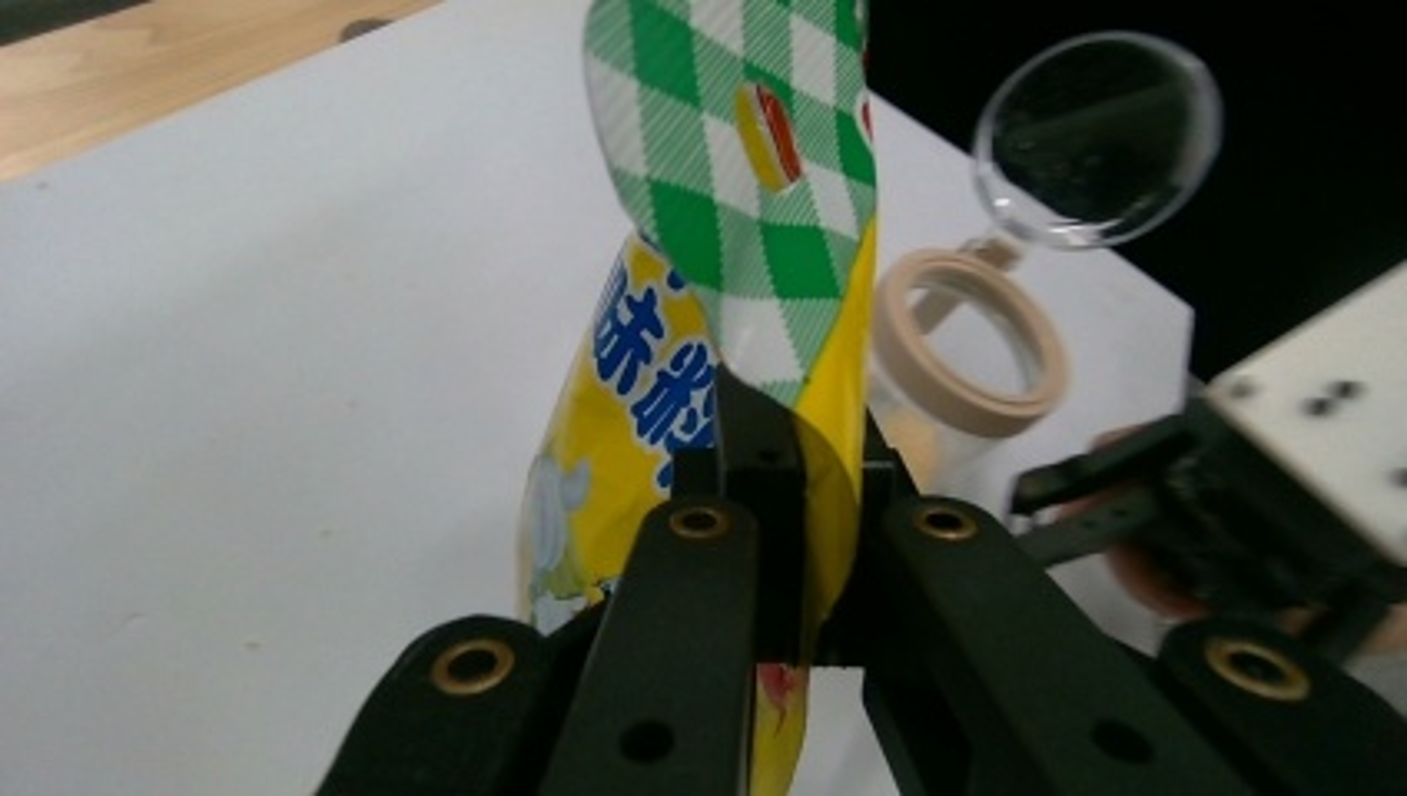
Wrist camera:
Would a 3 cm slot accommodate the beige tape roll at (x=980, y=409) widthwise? nope
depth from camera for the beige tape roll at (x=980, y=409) The camera is 0.247 m from the beige tape roll at (x=980, y=409).
